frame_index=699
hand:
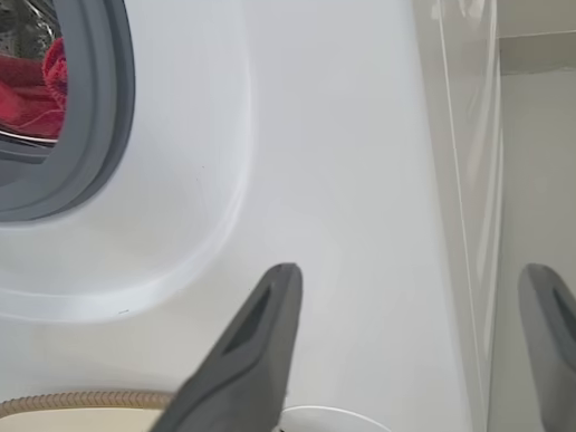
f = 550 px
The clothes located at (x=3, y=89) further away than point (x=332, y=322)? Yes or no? Yes.
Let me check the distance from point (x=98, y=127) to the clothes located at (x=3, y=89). 15.1 centimetres.
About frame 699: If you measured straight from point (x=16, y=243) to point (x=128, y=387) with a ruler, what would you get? 13.9 centimetres.
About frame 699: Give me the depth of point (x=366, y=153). 21.8 centimetres.
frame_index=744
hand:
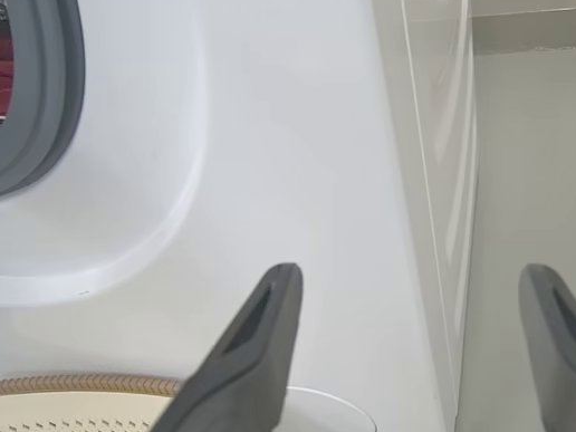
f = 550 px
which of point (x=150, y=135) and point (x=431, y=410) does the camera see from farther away Point (x=431, y=410).
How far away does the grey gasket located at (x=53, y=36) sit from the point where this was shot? 24.5 centimetres.
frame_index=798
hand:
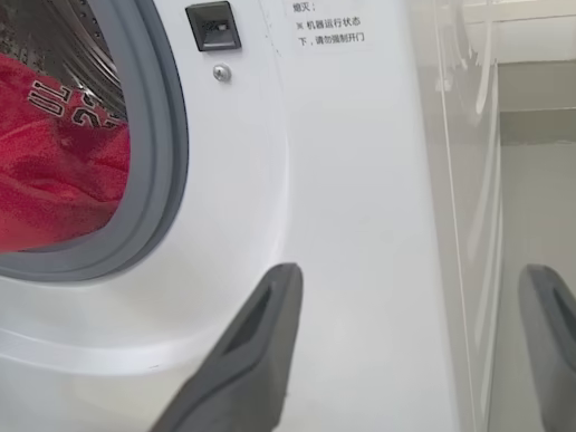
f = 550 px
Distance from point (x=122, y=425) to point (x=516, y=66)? 86.0 centimetres.
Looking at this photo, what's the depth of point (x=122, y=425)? 47.7 centimetres.
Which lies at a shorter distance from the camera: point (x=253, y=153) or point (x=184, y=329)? Point (x=253, y=153).
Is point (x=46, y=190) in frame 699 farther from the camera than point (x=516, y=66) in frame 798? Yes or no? No.
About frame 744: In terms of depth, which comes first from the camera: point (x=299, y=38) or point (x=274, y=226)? Point (x=299, y=38).
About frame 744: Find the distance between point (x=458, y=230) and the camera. 41.5 centimetres.
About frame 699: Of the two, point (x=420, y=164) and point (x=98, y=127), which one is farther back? Point (x=98, y=127).
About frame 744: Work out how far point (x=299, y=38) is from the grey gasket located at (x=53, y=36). 11.6 centimetres.
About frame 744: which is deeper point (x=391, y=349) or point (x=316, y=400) Point (x=316, y=400).
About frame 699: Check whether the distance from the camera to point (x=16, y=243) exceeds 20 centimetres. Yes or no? Yes.
